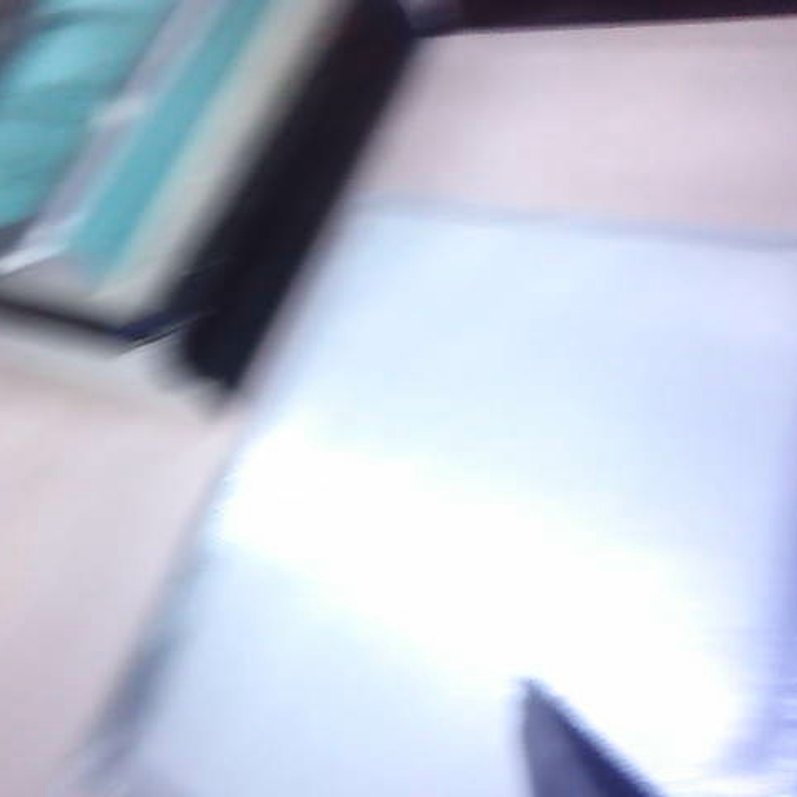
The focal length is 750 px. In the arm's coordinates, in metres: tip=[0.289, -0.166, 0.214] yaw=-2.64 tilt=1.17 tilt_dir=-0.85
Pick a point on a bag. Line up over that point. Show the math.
Bag: pixel (493, 500)
Going straight down, the gripper lands: below the picture
Offset right in the picture ≈ 0.007 m
Offset up in the picture ≈ 0.116 m
Picture right, in the arm's axes = (cos(yaw), sin(yaw)) = (cos(-2.64), sin(-2.64)) = (-0.877, -0.481)
Picture up, in the arm's axes = (-sin(yaw), cos(yaw)) = (0.481, -0.877)
Move = offset right · picture right + offset up · picture up = 0.007 · (-0.877, -0.481) + 0.116 · (0.481, -0.877) = (0.050, -0.105) m
New position = tip + move = (0.289, -0.166) + (0.050, -0.105) = (0.339, -0.271) m
Length of the move = √(0.050² + (-0.105)²) = 0.116 m
Already lined up (within 0.02 m)? 0.116 ≥ 0.02, so no
